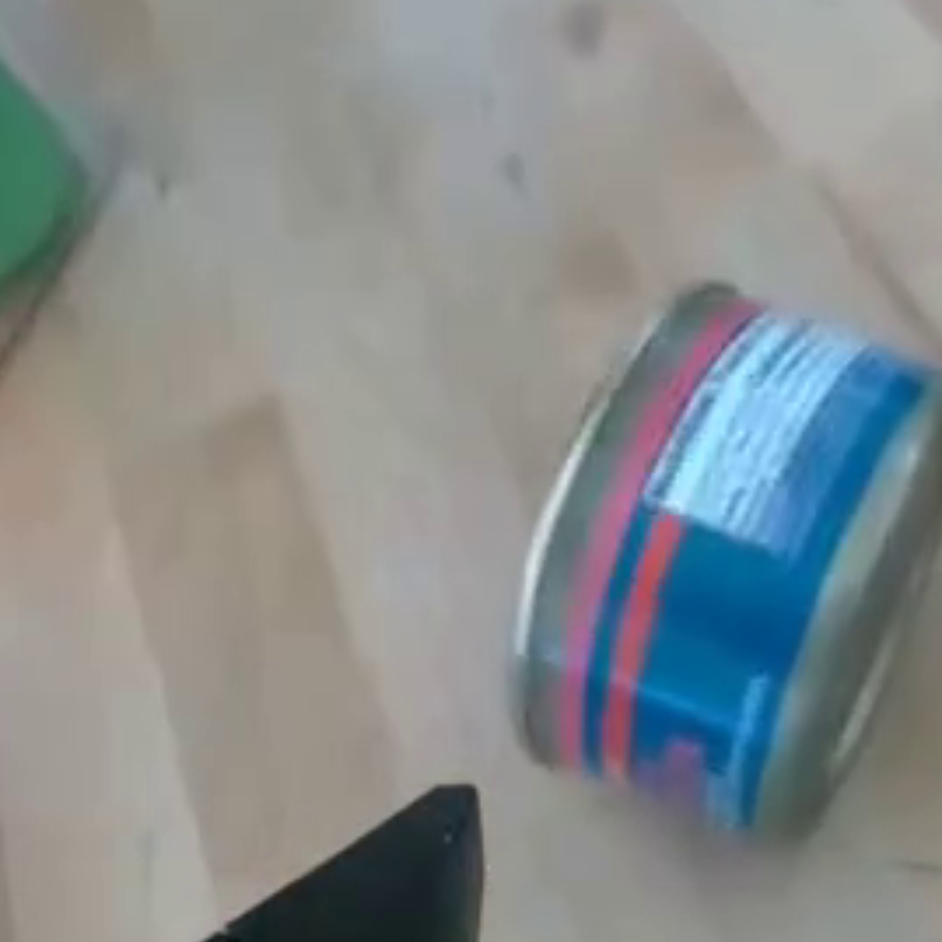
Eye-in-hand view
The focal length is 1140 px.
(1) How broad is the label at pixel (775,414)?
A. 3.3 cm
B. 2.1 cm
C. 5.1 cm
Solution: A
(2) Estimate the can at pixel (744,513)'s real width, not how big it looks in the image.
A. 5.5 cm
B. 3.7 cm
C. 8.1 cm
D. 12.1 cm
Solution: A
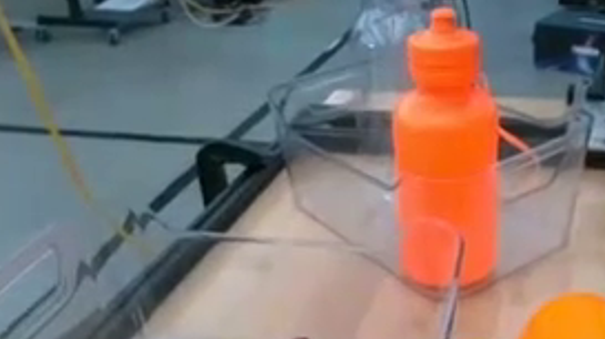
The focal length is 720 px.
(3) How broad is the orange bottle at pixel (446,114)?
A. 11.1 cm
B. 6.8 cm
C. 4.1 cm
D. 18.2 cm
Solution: B
